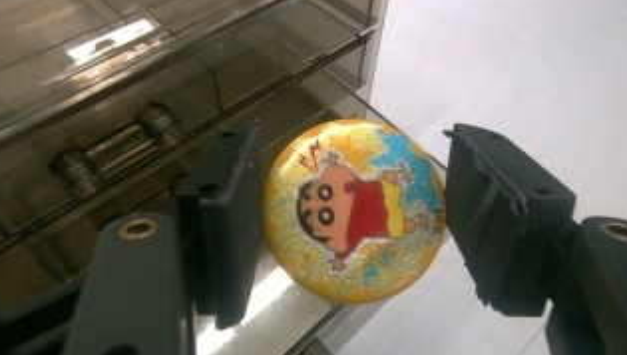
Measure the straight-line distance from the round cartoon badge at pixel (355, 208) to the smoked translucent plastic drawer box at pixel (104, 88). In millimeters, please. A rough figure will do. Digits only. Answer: 69
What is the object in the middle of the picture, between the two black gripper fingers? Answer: It is a round, glittery badge with a cartoon character on it.
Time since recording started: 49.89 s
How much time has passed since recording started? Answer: 49.89 seconds have passed since recording started.
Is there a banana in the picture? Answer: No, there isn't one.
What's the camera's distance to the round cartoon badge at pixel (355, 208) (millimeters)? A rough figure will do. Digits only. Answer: 102
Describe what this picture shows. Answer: A gripper with two black fingers is at a round yellow cartoon badge, with a smoky see-through plastic drawer unit on the left and a white surface on the right.
